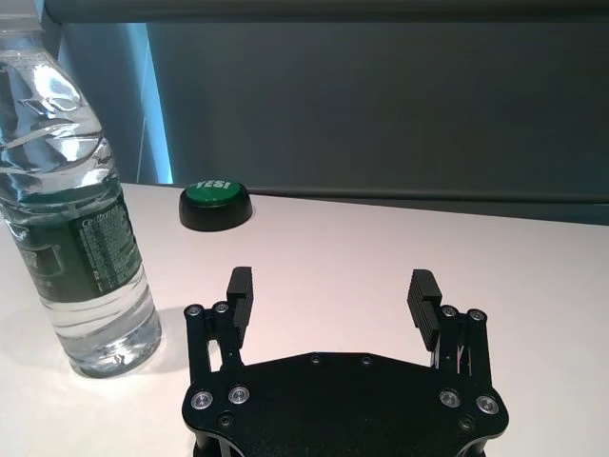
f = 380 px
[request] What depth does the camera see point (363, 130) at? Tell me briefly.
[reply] Somewhere near 969 mm.
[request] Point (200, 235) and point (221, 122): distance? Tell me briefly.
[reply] Around 646 mm.
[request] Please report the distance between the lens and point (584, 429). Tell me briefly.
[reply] Roughly 223 mm from the viewpoint.
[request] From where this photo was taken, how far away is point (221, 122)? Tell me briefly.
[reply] Depth: 985 mm.
